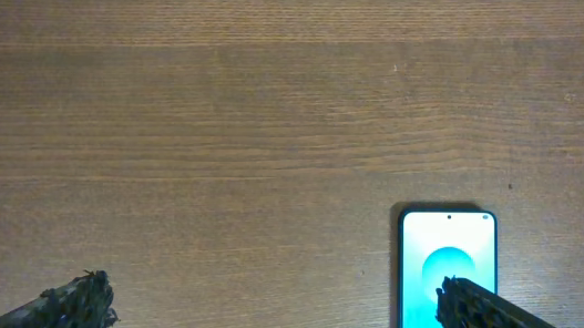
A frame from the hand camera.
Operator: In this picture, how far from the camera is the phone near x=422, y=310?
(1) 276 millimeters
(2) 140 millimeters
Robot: (1) 276 millimeters
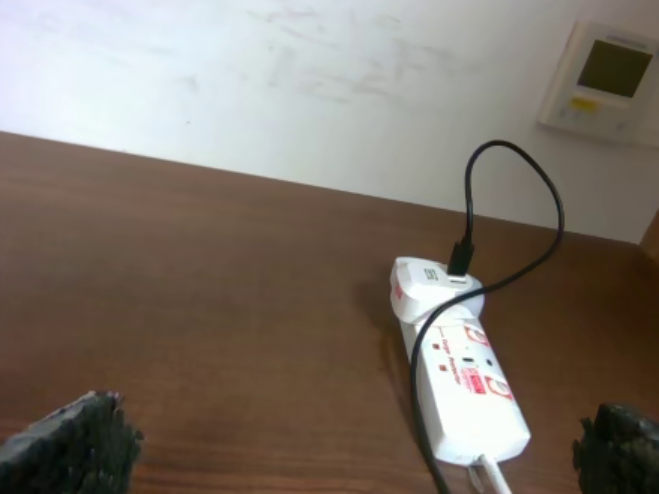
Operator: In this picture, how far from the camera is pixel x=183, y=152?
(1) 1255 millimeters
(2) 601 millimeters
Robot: (2) 601 millimeters
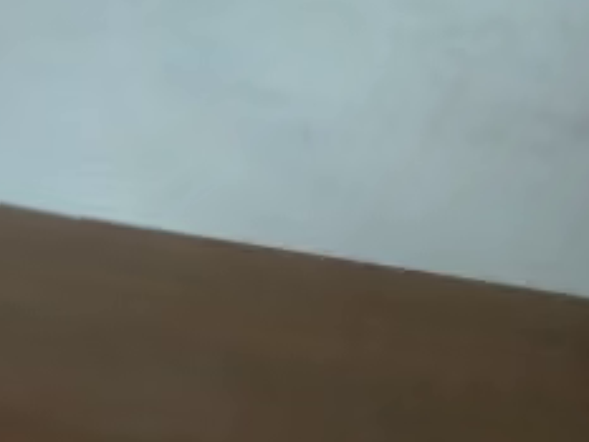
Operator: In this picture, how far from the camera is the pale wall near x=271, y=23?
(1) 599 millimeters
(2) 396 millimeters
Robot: (1) 599 millimeters
